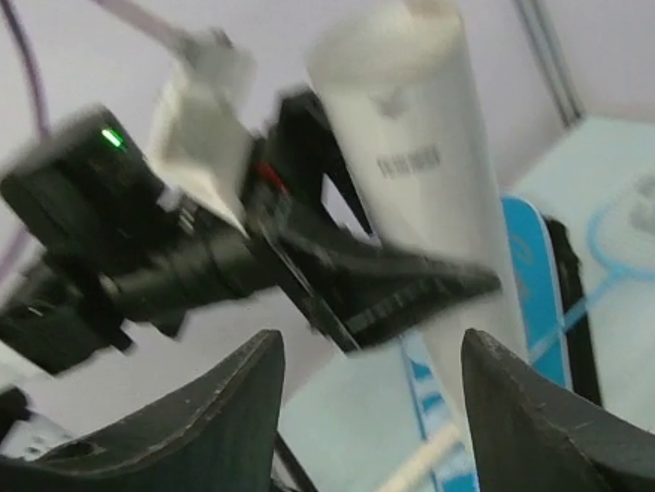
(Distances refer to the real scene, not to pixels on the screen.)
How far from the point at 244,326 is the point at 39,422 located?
36.5 centimetres

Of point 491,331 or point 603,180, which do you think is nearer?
point 491,331

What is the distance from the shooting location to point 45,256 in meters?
0.345

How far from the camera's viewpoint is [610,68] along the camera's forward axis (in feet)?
2.776

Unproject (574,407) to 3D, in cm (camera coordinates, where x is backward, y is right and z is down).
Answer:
(-8.9, 4.0, 2.6)

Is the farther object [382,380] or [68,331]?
[382,380]

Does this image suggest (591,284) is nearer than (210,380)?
No

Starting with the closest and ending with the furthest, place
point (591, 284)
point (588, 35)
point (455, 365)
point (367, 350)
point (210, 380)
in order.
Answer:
1. point (210, 380)
2. point (367, 350)
3. point (455, 365)
4. point (591, 284)
5. point (588, 35)

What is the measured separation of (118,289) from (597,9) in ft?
2.506

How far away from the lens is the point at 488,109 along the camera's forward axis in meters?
0.932

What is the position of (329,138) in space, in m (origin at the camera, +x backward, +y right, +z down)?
(-0.311, 0.002, -0.056)

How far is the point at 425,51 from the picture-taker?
0.224 meters

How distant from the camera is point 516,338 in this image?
1.076 feet

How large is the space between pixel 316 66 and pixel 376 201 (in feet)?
0.207

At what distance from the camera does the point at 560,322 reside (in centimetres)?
65.2

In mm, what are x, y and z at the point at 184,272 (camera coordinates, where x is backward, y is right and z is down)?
(-315, -75, 15)

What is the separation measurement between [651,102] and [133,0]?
0.705 metres

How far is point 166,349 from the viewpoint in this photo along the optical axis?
0.831m

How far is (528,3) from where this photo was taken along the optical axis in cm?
87.8

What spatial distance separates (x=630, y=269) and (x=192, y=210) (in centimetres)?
54.3

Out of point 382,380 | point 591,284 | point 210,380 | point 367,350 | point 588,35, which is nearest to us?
point 210,380

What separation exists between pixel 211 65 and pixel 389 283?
0.122 meters

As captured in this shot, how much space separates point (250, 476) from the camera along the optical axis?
0.366ft
